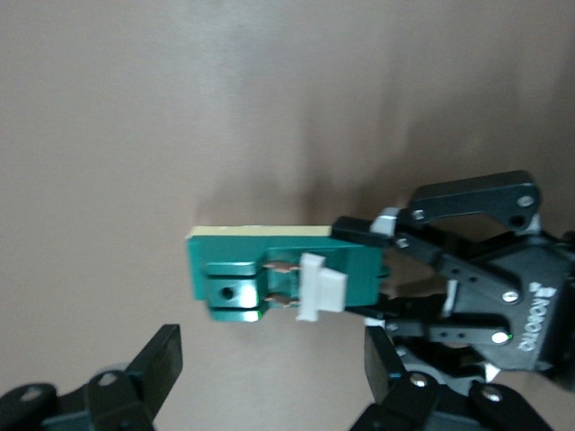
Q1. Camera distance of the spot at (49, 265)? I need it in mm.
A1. 243

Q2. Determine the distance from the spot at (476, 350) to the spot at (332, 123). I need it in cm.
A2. 15.3

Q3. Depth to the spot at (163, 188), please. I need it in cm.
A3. 22.2

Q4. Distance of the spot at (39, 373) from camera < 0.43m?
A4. Yes

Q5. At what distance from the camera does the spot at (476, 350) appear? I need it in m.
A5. 0.194

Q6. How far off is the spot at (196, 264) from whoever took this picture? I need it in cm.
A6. 20.9

